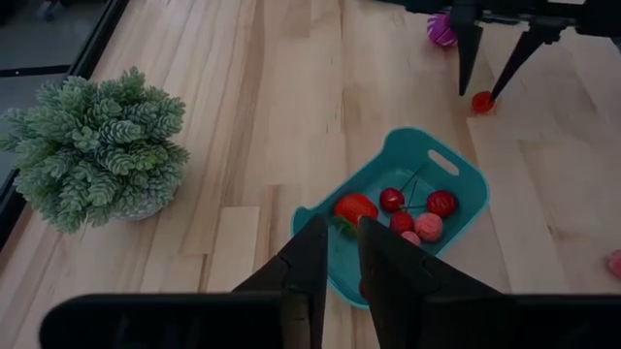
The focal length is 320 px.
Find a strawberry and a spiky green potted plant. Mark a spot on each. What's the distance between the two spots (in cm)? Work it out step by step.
Strawberry: pixel (441, 199), depth ≈ 29.2 cm
Spiky green potted plant: pixel (100, 164), depth ≈ 25.1 cm
Difference in the image plane ≈ 29.2 cm
Depth difference = 29.2 - 25.1 = 4.1 cm
Total distance = sqrt(difference in the image plane^2 + depth difference^2) = sqrt(29.2^2 + 4.1^2) = 29.5 cm
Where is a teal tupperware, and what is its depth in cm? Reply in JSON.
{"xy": [410, 148], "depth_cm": 30.9}
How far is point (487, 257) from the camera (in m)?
0.282
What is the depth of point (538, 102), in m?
0.361
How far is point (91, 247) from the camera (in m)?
0.329
